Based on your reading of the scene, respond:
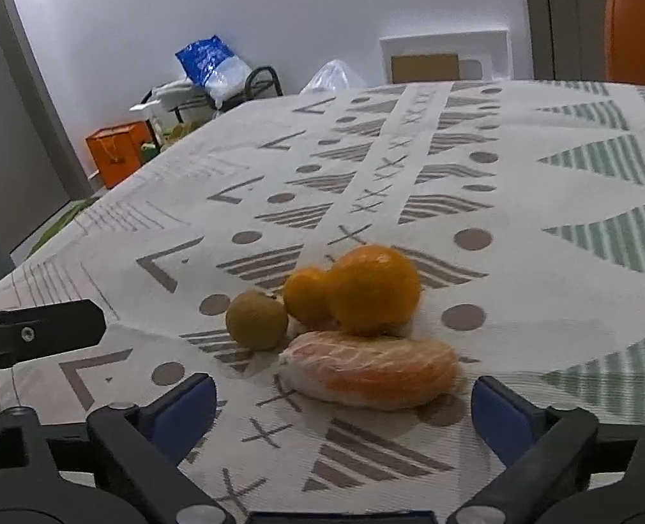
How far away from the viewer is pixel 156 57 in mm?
1985

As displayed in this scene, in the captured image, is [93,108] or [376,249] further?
[93,108]

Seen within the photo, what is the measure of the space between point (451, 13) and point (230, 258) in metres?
1.485

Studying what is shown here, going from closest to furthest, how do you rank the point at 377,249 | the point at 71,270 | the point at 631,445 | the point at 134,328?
the point at 631,445
the point at 377,249
the point at 134,328
the point at 71,270

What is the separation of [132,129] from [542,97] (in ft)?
7.267

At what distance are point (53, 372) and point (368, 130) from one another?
0.941 feet

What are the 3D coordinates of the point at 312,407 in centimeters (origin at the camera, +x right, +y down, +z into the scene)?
(-0.4, 5.5, 17.6)

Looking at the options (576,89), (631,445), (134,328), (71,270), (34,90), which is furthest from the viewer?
(34,90)

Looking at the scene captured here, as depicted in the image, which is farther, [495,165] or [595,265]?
[495,165]

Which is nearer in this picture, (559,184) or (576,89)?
(559,184)

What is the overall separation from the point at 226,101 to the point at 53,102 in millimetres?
1241

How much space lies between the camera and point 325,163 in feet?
1.120

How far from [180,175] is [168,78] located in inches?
74.88

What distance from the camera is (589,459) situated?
2.93 inches

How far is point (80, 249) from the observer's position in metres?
0.332

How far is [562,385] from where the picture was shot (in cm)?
15.1

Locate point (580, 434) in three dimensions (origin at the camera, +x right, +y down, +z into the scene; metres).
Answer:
(0.048, 0.032, 0.075)

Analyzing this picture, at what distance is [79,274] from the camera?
30.1cm

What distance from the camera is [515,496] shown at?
0.194 feet

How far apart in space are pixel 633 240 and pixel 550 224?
4.4 cm

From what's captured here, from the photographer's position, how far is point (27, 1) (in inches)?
75.86

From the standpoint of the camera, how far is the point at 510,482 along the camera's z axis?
63 mm

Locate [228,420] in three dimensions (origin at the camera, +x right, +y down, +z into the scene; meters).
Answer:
(-0.037, 0.063, 0.180)
